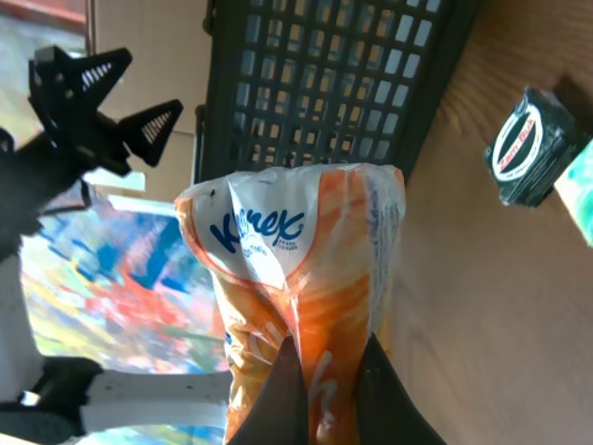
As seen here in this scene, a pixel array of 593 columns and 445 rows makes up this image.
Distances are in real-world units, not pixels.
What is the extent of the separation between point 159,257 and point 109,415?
0.644m

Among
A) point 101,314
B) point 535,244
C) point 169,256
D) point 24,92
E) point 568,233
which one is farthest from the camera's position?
point 101,314

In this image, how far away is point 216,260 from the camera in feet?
0.313

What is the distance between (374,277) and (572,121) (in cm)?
24.4

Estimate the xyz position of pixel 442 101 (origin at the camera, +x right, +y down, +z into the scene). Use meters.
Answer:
(0.176, -0.145, 0.470)

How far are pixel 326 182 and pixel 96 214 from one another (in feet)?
3.675

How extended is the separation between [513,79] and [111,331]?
128.9 centimetres

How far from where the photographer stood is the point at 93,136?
0.390 meters

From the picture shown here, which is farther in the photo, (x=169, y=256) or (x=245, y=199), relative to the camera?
(x=169, y=256)

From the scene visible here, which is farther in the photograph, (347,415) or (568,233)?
(568,233)

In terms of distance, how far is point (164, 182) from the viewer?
1.008m

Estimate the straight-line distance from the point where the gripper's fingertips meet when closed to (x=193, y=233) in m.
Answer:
0.044

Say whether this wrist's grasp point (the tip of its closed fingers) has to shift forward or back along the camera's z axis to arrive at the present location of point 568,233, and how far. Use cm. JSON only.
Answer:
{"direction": "forward", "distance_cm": 14.8}

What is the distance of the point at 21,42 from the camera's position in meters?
0.872

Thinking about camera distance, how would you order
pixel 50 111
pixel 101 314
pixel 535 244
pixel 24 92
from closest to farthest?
1. pixel 535 244
2. pixel 50 111
3. pixel 24 92
4. pixel 101 314

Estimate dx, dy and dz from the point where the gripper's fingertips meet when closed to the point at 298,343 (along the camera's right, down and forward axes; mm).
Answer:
(-5, -10, -13)

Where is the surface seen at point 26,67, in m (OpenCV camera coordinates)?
(-0.583, -0.336, 0.894)

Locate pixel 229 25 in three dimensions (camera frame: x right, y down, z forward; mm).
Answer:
(-68, -199, 407)

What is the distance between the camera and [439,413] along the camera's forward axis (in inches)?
13.97

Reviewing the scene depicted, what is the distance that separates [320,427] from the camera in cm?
8.2

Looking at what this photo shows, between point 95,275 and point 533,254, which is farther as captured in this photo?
point 95,275

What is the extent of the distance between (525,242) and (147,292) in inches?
43.52

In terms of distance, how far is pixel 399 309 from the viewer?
0.489 metres

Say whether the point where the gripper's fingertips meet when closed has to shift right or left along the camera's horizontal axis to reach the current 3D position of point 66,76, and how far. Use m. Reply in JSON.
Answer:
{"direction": "left", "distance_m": 0.206}

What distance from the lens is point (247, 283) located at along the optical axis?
95 mm

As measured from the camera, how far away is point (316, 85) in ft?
1.497

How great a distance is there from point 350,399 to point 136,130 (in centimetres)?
44.4
